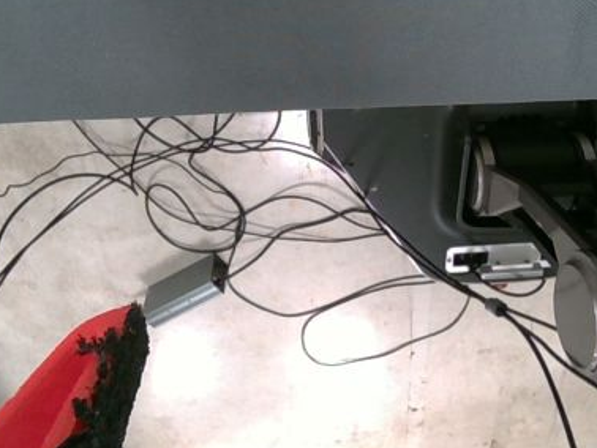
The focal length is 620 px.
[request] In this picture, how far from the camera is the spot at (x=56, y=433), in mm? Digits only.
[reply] 68
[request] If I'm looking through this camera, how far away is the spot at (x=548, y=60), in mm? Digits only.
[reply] 232
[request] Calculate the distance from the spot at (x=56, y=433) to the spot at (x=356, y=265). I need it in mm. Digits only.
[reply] 1460
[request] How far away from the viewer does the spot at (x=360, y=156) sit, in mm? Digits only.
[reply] 915
